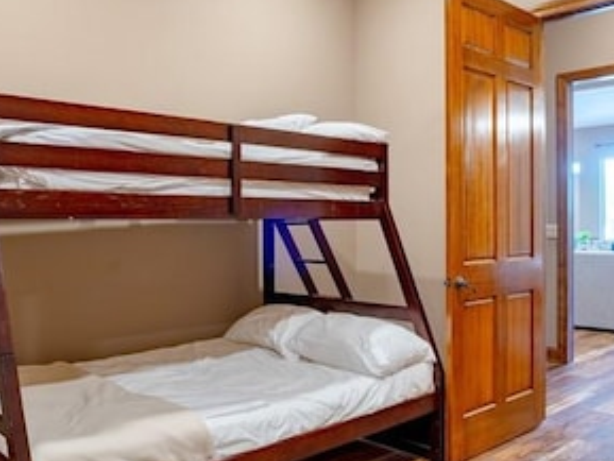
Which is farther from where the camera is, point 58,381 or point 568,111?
point 568,111

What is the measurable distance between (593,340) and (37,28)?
5160 millimetres

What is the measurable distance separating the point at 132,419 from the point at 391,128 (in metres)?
2.73

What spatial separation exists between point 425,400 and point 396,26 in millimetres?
2509

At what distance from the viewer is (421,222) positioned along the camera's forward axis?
4038 millimetres

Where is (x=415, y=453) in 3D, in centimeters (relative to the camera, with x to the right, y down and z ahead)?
(55, 110, 314)

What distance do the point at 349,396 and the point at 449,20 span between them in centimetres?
174

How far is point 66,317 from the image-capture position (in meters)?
3.28

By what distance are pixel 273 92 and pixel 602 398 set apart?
9.36 feet

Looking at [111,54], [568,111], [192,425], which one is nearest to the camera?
[192,425]

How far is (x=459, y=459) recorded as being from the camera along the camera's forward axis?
2990 mm

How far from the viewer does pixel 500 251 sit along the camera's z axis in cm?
320

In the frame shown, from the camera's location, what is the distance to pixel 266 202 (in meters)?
2.64

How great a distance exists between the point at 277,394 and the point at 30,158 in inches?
49.4

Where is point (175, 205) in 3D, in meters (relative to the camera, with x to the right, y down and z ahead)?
(-0.47, -0.09, 2.41)

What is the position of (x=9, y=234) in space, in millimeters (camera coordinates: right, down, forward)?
(-1364, 20, 3117)

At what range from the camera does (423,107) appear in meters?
4.06

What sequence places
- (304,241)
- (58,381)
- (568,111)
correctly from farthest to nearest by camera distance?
(568,111), (304,241), (58,381)

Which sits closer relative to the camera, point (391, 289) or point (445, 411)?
point (445, 411)

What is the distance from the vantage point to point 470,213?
3.03 meters

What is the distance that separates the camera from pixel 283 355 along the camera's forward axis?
322cm

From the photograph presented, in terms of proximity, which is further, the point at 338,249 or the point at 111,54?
the point at 338,249

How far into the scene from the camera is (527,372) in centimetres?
340
